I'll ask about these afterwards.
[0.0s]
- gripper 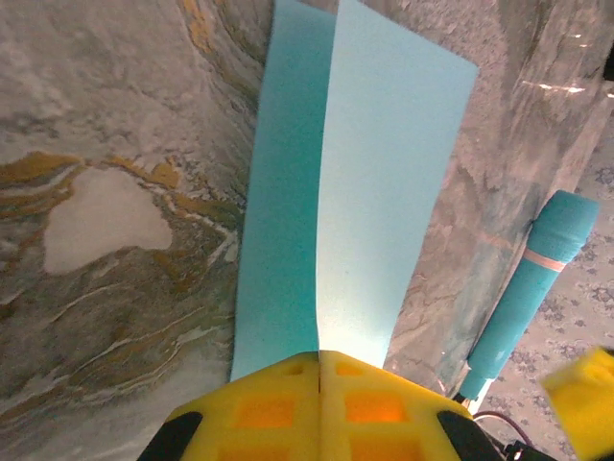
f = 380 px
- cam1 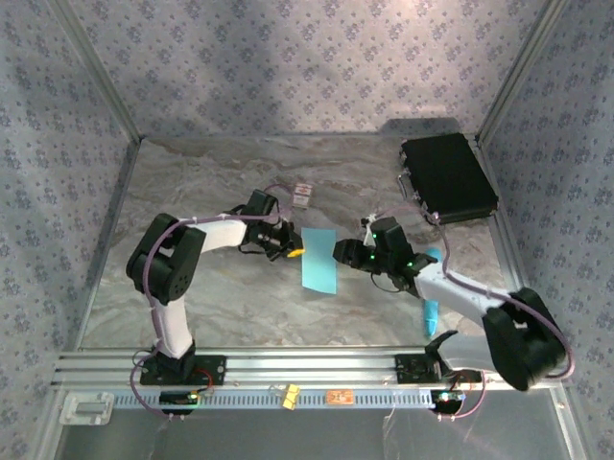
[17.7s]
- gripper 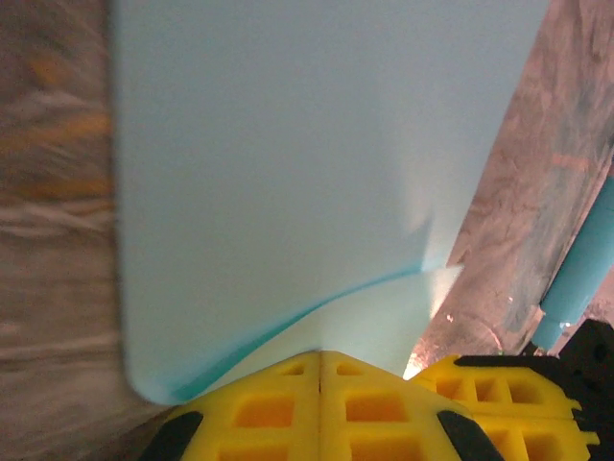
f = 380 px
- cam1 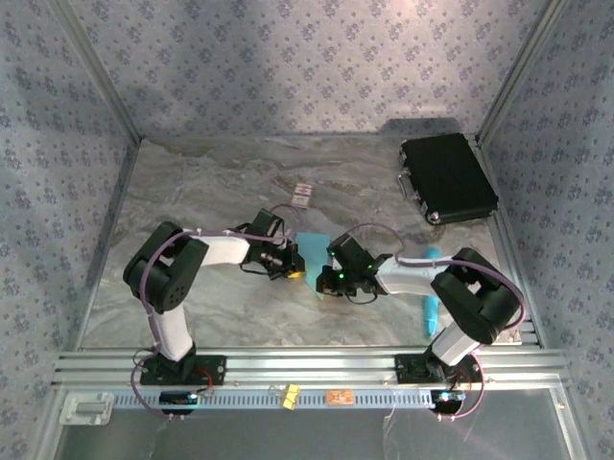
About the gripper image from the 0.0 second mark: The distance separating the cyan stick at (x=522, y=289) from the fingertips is 0.337m.
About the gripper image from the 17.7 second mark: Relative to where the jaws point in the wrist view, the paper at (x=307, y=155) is 0.056m up.
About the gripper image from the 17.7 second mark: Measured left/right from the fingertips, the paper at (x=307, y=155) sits 0.002m left.
